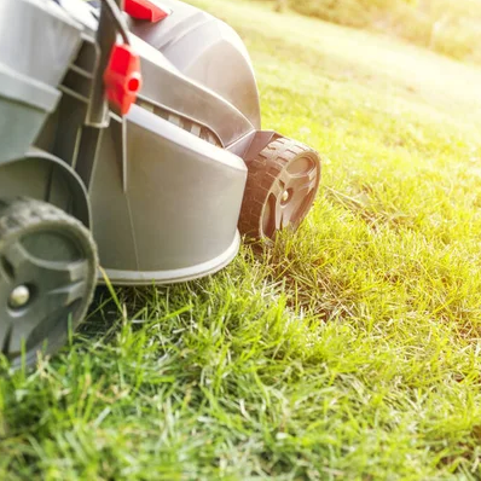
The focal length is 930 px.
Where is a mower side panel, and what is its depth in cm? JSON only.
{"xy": [164, 202], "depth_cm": 100.3}
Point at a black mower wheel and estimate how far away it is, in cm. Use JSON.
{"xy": [279, 189], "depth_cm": 125.6}
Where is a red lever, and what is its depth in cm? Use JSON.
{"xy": [122, 77], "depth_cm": 88.2}
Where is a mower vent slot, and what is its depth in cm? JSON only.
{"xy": [183, 122], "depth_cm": 106.1}
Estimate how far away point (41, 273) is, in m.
0.892
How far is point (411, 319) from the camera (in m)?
1.259
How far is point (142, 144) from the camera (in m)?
0.958
